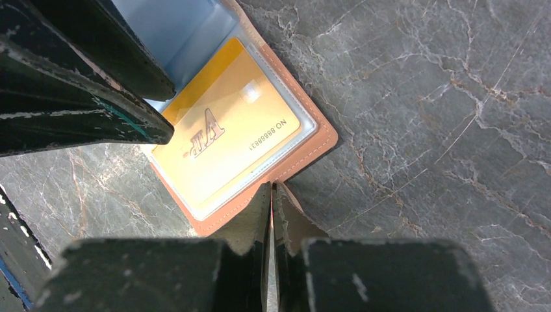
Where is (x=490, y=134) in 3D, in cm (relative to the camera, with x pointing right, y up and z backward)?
(9.3, 1.0, -11.9)

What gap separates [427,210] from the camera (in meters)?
0.14

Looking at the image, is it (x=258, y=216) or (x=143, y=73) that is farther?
(x=143, y=73)

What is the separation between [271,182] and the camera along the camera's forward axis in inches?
5.97

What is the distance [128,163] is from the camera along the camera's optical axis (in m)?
0.19

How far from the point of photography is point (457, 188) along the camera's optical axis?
5.06 inches

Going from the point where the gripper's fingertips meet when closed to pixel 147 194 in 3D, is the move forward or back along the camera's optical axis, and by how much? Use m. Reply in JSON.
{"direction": "forward", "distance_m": 0.040}

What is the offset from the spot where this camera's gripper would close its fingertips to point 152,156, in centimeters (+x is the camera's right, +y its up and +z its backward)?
(-7.1, 1.7, -1.7)

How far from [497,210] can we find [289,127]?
102mm

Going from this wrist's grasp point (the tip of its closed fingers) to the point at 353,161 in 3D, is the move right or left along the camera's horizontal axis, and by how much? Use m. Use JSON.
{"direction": "right", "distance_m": 0.041}

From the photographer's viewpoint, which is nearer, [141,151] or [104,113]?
[104,113]

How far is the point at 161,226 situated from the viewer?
193 mm

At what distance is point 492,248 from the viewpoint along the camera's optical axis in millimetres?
130

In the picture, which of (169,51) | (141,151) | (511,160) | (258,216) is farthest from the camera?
(141,151)

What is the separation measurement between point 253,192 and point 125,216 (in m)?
0.11

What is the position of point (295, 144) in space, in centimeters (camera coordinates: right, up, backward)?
(1.1, 0.6, -14.0)

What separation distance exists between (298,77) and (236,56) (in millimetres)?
32

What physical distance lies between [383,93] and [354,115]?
0.02 meters

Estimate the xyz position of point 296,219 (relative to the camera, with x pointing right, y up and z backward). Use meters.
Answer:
(0.008, -0.021, -0.094)

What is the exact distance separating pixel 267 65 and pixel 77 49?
3.03 inches

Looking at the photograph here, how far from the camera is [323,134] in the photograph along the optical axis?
13.8 centimetres

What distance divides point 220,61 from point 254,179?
0.06 m

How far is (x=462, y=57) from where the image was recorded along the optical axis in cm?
11.6

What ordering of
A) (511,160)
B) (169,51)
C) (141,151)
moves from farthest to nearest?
(141,151) > (169,51) > (511,160)

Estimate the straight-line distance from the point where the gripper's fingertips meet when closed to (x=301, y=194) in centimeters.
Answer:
1.7

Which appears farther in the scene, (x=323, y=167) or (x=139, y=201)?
(x=139, y=201)

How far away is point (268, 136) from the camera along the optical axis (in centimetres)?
14.3
